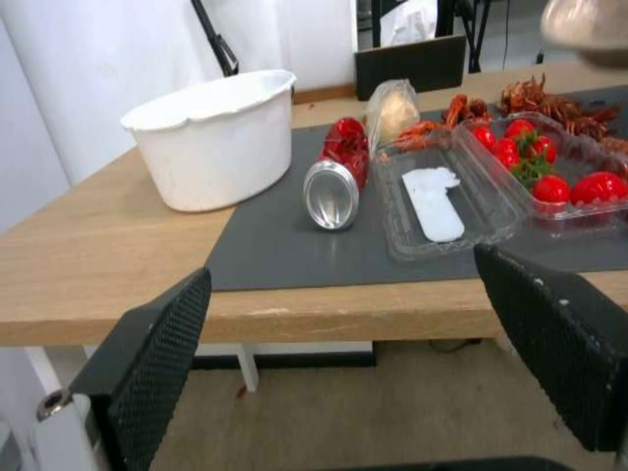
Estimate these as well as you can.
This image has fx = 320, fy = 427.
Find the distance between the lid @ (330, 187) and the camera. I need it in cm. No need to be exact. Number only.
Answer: 31
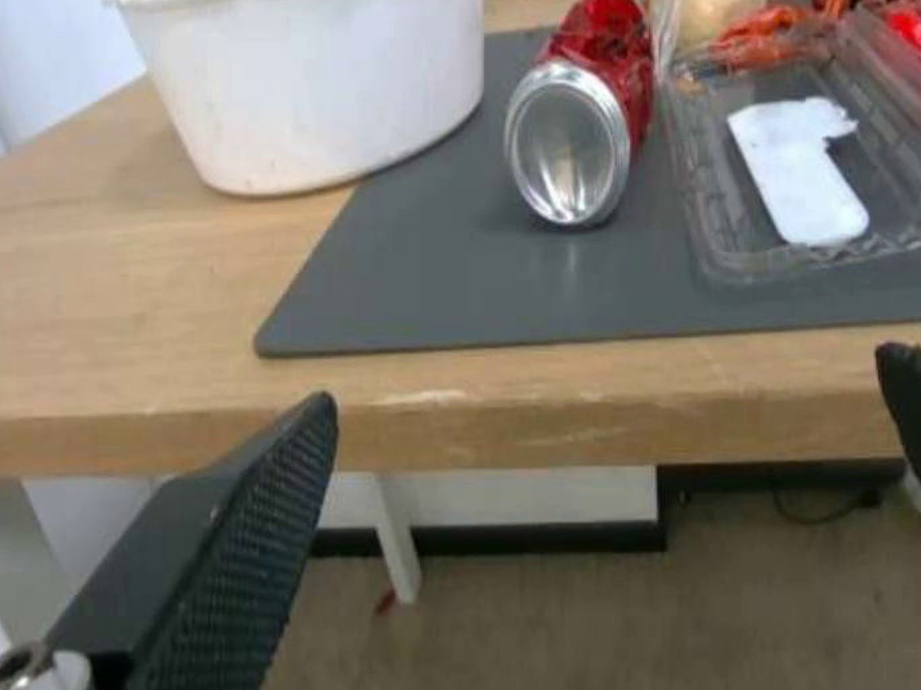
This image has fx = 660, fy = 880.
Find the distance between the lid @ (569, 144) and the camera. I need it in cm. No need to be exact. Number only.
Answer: 28
